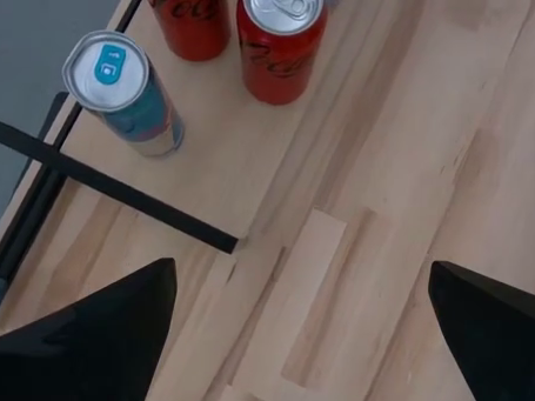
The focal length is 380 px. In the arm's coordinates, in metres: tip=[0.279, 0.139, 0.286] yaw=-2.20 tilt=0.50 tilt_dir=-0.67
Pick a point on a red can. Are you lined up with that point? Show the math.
Red can: pixel (280, 24)
Going straight down, the gripper lands at: (284, 277)
Error right in the picture ≈ -0.007 m
Error up in the picture ≈ 0.167 m
Picture right, in the arm's axes = (cos(yaw), sin(yaw)) = (cos(-2.20), sin(-2.20)) = (-0.589, -0.808)
Picture up, in the arm's axes = (-sin(yaw), cos(yaw)) = (0.808, -0.589)
Move = error right * picture right + error up * picture up = -0.007 * (-0.589, -0.808) + 0.167 * (0.808, -0.589) = (0.139, -0.093) m
Goal = tip + move = (0.279, 0.139) + (0.139, -0.093) = (0.418, 0.046) m
Length of the move = sqrt(0.139^2 + (-0.093)^2) = 0.167 m
Lined up (within 0.02 m)? 0.167 >= 0.02, so no
